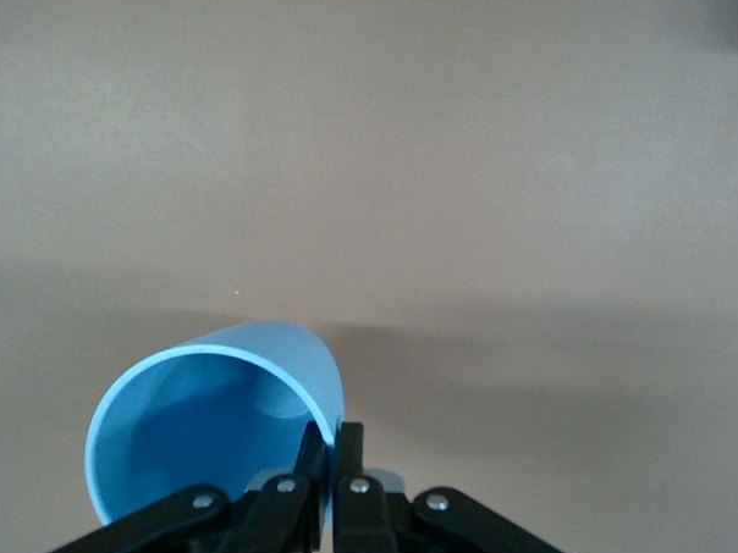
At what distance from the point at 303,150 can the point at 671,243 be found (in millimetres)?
242

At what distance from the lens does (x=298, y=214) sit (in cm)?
29.8

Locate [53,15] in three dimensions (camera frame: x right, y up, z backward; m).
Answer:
(-0.189, 0.156, -0.281)

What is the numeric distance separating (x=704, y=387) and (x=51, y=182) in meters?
0.447

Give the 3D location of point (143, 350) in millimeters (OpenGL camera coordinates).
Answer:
(-149, -49, -311)

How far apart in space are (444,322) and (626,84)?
184 mm

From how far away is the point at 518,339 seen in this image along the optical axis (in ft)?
1.019

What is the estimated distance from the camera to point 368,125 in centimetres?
29.1

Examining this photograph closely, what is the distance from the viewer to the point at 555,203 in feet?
0.977

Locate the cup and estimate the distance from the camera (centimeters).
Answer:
(211,419), 20.9 centimeters

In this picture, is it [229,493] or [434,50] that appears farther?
[434,50]

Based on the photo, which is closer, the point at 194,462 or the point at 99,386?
the point at 194,462

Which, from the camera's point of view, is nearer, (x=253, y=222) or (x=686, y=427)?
(x=253, y=222)

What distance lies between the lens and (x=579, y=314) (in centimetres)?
30.8

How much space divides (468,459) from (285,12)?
0.310 metres

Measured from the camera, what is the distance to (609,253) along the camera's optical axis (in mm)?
302

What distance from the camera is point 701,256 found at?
0.303m

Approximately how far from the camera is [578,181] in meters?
0.296
